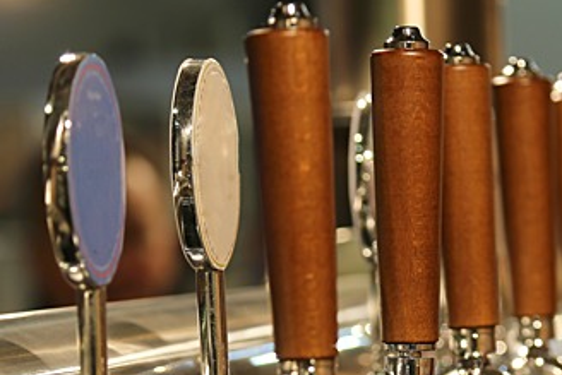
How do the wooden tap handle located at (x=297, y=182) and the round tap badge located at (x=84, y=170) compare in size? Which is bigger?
Comparing the wooden tap handle located at (x=297, y=182) and the round tap badge located at (x=84, y=170), the one that measures more along its longest axis is the wooden tap handle.
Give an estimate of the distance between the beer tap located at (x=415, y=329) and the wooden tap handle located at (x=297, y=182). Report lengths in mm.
The straight-line distance between the beer tap located at (x=415, y=329) and the wooden tap handle located at (x=297, y=182) is 97 mm.
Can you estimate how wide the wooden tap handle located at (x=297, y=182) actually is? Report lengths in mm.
The wooden tap handle located at (x=297, y=182) measures 26 mm across.
